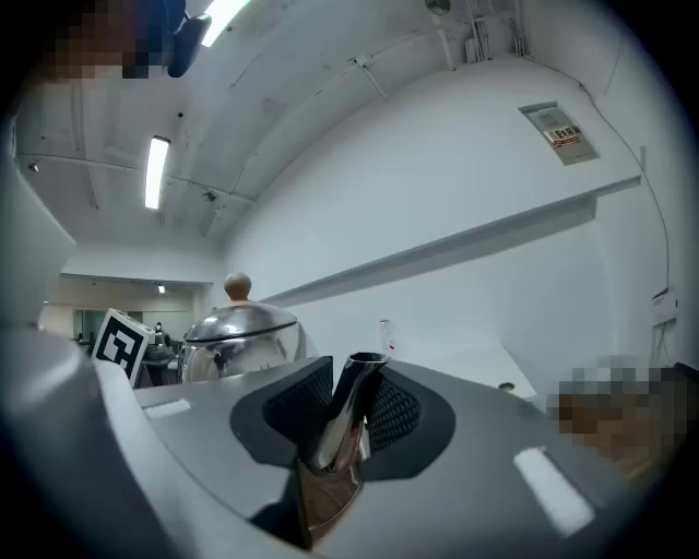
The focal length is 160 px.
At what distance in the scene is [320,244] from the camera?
140.0 centimetres

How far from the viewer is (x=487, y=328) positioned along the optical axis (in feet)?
2.739

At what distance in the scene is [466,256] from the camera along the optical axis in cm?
93.0

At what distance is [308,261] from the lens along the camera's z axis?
146.5 centimetres

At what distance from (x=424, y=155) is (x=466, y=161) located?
11.55 inches

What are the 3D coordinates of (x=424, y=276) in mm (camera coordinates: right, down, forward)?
(505, -4, 1075)

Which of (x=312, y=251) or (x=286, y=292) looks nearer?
(x=312, y=251)

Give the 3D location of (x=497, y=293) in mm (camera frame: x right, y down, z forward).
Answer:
(904, 97, 818)

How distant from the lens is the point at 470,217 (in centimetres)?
80.0

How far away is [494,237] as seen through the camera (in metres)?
0.834

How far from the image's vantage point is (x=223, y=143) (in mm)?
1243

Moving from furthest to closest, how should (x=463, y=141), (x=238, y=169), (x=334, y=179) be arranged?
(x=238, y=169), (x=334, y=179), (x=463, y=141)

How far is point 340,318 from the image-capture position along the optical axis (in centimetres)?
143.0

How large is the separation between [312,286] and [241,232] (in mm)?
1830

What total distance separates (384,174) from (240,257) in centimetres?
240.7

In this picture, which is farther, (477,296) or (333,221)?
(333,221)

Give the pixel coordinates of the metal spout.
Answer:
(347, 409)

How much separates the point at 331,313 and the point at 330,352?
1.224ft
